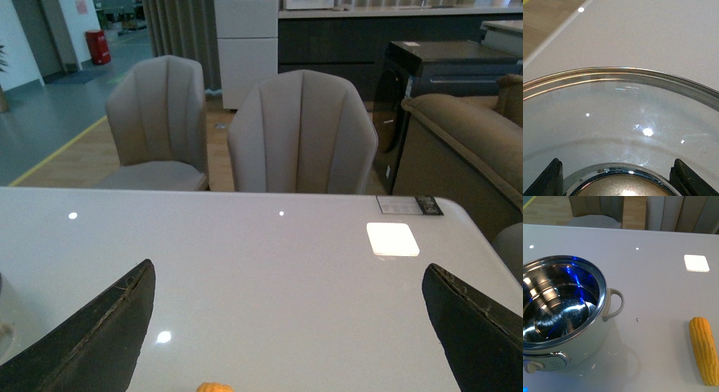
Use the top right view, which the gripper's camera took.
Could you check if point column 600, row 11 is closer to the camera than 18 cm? no
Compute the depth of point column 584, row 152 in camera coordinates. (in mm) About 170 mm from the camera.
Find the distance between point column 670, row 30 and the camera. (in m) Looks like 0.292 m.
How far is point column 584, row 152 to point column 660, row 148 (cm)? Best guess: 5.0 cm.
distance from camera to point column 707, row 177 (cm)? Point column 707, row 177 sits about 15.6 cm away.
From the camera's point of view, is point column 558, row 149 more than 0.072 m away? yes
